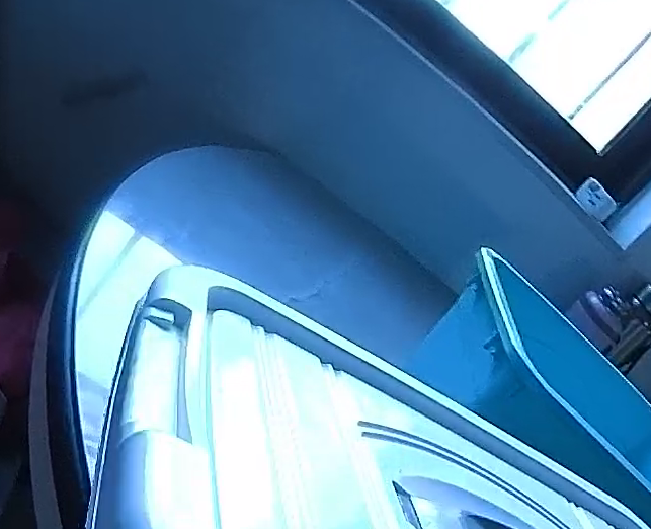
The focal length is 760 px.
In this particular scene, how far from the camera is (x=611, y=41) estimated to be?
1.190 meters

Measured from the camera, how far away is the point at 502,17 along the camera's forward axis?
46.76 inches

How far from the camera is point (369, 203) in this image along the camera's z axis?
113.1 cm

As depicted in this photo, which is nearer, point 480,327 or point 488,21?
point 480,327

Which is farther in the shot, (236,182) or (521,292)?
(236,182)

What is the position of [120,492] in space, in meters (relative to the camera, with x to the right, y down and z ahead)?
(-0.037, 0.041, 0.131)

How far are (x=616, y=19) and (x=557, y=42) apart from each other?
0.114 meters

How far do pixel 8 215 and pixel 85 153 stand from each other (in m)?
0.190

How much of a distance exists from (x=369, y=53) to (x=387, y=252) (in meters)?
0.282

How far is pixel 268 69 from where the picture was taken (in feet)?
3.472

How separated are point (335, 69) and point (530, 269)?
418 millimetres

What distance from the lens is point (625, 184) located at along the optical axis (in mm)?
1209

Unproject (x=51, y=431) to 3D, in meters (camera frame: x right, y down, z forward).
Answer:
(-0.168, 0.101, 0.441)

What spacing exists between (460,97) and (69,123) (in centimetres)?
56.8

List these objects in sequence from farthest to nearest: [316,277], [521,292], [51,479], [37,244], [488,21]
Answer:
[488,21] → [37,244] → [316,277] → [521,292] → [51,479]

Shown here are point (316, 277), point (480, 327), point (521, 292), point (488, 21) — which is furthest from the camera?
point (488, 21)

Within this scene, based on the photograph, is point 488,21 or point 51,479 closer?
point 51,479

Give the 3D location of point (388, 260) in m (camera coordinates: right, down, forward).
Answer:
(0.087, -0.006, 1.069)

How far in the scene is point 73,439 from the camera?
417 millimetres

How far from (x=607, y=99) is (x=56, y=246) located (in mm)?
922

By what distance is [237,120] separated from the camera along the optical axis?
108.7 centimetres

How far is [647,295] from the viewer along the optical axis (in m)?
1.116

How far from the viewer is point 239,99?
107.5 cm
